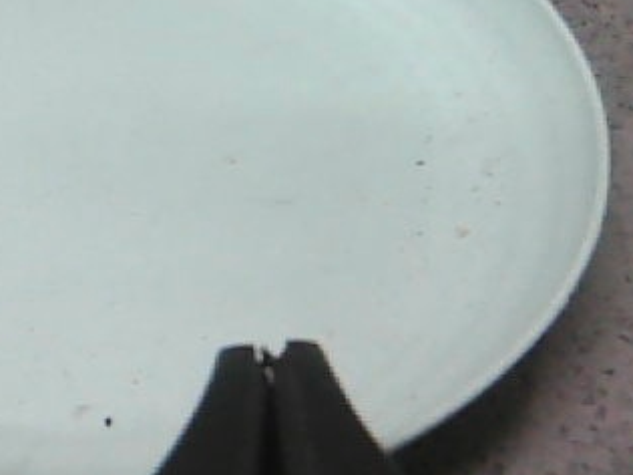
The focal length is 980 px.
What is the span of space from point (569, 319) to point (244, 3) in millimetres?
122

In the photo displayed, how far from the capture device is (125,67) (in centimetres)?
23.4

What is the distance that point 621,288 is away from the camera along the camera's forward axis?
20.1 cm

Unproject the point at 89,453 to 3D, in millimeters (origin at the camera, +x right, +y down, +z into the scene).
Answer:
(-36, 34, 158)

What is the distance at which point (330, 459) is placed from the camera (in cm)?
8.9

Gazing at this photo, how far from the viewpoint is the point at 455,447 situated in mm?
169

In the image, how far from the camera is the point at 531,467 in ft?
0.550

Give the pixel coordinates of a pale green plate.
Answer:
(117, 153)

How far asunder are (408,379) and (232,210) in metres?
0.053

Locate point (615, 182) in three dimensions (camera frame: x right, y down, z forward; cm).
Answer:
(6.8, -1.3, 22.8)

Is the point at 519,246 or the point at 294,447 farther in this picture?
the point at 519,246

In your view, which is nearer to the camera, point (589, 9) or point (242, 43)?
point (242, 43)

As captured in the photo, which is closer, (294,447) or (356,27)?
(294,447)

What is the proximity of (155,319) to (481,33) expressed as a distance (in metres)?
0.119

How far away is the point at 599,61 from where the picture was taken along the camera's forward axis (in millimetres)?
267

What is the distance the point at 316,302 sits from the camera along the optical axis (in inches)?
7.32

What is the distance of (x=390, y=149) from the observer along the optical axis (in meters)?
0.222
